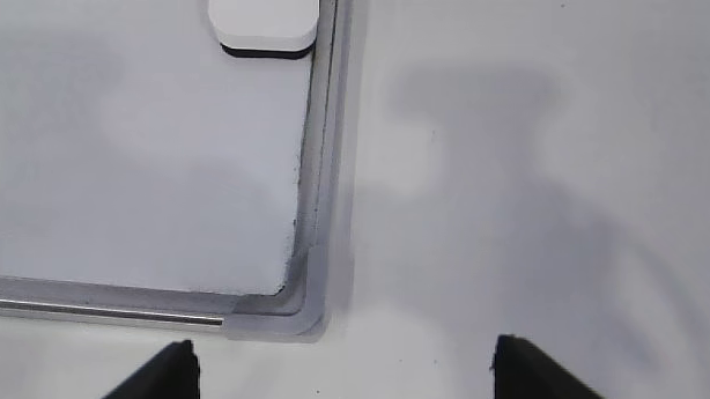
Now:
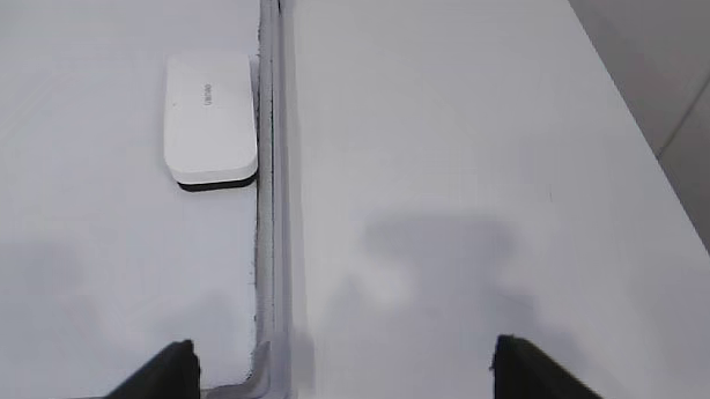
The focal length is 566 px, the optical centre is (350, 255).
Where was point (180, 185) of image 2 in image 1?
[224, 48]
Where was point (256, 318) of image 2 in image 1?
[295, 223]
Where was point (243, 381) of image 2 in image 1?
[275, 292]
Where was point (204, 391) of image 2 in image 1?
[232, 299]
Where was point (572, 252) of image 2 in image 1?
[667, 192]
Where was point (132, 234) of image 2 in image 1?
[166, 101]
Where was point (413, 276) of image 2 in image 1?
[477, 196]
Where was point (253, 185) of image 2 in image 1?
[308, 59]
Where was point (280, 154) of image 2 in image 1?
[343, 22]
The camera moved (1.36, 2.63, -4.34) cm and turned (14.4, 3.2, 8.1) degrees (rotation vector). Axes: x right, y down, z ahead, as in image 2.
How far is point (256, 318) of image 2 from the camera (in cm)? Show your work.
Match in image 1: (295, 223)
Lens distortion: small
With the camera's turn undone = (295, 223) rotated by (-14.4, -3.2, -8.1) degrees = (268, 377)
Disparity in y = 377 - 318 = 59 px
Pixels from centre = 377 - 255 = 122 px
Depth = (focal length * move down - pixels from centre * move ahead) / disparity = (566 * 2.63 - 122 * (-4.34)) / 59 = (1488.58 - (-529.48)) / 59 = 2018.06 / 59 = 34.2 cm
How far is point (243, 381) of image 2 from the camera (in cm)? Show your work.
Match in image 1: (275, 292)
Lens distortion: small
With the camera's turn undone = (275, 292) rotated by (-14.4, -3.2, -8.1) degrees = (255, 455)
Disparity in y = 455 - 381 = 74 px
Pixels from centre = 455 - 255 = 200 px
Depth = (focal length * move down - pixels from centre * move ahead) / disparity = (566 * 2.63 - 200 * (-4.34)) / 74 = (1488.58 - (-868)) / 74 = 2356.58 / 74 = 31.8 cm
